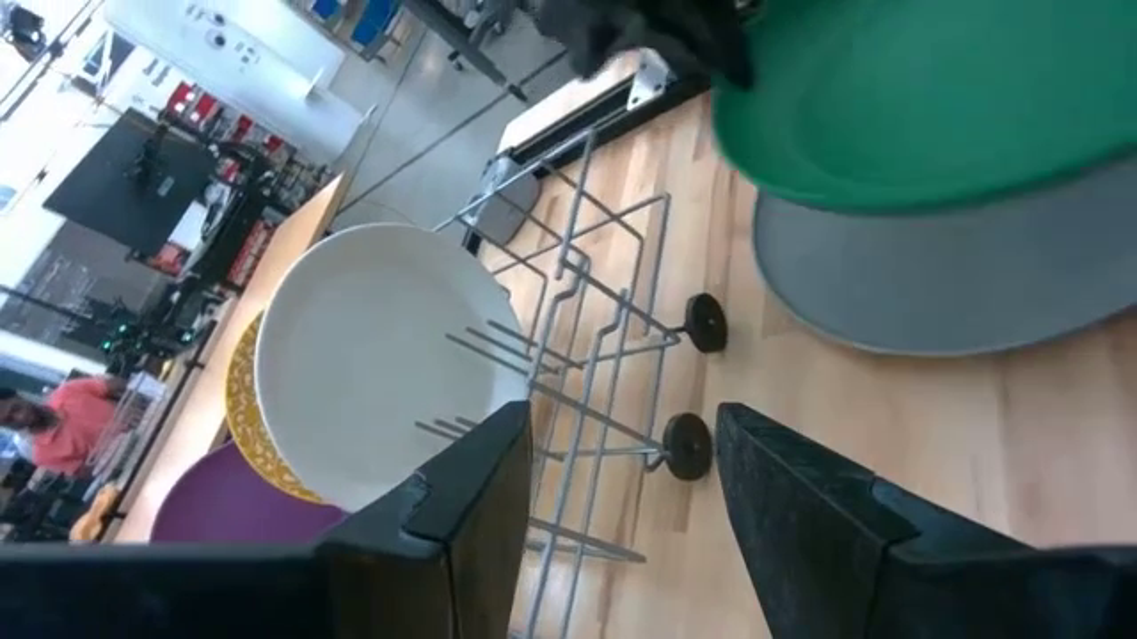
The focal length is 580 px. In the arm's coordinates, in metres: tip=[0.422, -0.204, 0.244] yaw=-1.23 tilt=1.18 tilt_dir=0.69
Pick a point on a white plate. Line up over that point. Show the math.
White plate: at (373, 400)
Where the gripper would land: below the image
Error right in the image ≈ -0.296 m
Error up in the image ≈ 0.182 m
Image right, in the arm's axes = (cos(yaw), sin(yaw)) = (cos(-1.23), sin(-1.23)) = (0.334, -0.942)
Image up, in the arm's axes = (-sin(yaw), cos(yaw)) = (0.942, 0.334)
Move = error right × image right + error up × image up = -0.296 × (0.334, -0.942) + 0.182 × (0.942, 0.334) = (0.073, 0.340) m
New position = tip + move = (0.422, -0.204) + (0.073, 0.340) = (0.495, 0.136) m
Length of the move = √(0.073² + 0.340²) = 0.348 m
Lined up already (within 0.02 m)? 0.348 ≥ 0.02, so no
